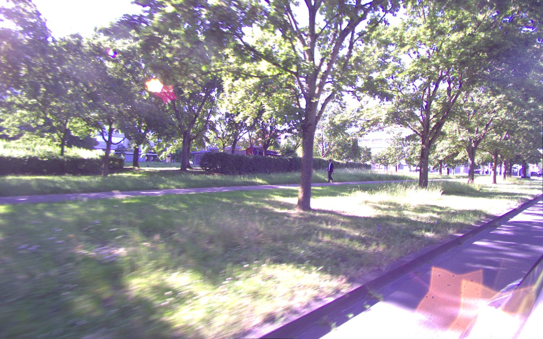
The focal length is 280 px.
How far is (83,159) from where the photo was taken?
23.3 m

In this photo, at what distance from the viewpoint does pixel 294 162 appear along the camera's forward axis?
34556mm

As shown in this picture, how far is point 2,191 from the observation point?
380 inches

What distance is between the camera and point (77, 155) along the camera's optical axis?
23.5 m

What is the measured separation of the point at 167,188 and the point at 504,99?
20.4 m

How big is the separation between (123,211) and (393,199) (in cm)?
923

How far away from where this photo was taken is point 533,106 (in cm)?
2083

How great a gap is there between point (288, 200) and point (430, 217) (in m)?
4.42

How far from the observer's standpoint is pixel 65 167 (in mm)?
22308

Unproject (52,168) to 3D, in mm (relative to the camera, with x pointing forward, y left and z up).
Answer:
(21729, 16694, -175)

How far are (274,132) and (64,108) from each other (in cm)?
2229

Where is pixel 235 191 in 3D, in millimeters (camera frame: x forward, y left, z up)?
(11699, 1345, -1016)

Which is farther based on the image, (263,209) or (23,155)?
(23,155)

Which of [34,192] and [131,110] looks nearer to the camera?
[34,192]

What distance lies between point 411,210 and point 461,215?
123 centimetres

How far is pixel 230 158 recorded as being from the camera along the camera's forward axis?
23902 millimetres

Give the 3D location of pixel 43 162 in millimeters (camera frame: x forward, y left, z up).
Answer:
(21226, 16929, 253)

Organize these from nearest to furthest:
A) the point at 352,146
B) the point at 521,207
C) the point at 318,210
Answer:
the point at 318,210 → the point at 521,207 → the point at 352,146

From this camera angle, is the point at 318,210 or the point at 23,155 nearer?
the point at 318,210

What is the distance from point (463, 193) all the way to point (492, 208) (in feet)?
19.5

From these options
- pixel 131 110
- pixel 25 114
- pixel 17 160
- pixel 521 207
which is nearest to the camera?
pixel 521 207

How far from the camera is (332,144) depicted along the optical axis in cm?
5364

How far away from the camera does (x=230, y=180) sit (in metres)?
16.4
